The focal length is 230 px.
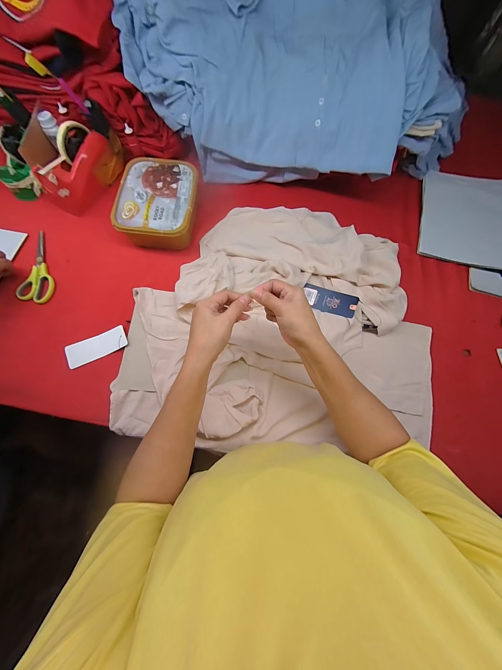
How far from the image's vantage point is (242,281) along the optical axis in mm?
501

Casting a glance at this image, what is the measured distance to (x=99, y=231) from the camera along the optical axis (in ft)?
1.85

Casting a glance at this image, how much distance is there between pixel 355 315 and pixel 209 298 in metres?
0.33

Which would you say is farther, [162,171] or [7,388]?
[162,171]

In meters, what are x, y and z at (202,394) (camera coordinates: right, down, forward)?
(-0.068, 0.083, 0.329)

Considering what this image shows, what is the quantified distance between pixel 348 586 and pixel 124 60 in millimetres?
852

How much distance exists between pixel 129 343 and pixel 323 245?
465mm

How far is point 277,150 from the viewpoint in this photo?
53.4 cm

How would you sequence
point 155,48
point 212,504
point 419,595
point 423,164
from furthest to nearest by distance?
point 423,164, point 155,48, point 212,504, point 419,595

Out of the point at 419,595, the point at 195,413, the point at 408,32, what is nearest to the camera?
the point at 419,595

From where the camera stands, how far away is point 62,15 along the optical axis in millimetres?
440

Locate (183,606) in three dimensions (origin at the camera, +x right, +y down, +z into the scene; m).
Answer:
(-0.045, 0.180, 0.155)

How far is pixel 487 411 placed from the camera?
0.46 meters

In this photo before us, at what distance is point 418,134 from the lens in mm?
490

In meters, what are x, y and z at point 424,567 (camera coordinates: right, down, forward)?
(0.121, 0.161, 0.163)

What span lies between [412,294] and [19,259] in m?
0.89

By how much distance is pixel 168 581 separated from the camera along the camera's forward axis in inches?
6.60

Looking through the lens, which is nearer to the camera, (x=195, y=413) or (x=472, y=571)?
(x=472, y=571)

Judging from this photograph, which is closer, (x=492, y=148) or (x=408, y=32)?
(x=408, y=32)

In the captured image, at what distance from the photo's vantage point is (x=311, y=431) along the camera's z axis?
17.02 inches

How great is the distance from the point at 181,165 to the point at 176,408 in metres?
0.55

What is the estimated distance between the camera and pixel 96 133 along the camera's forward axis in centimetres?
55.0

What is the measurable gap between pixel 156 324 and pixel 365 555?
46.2 cm
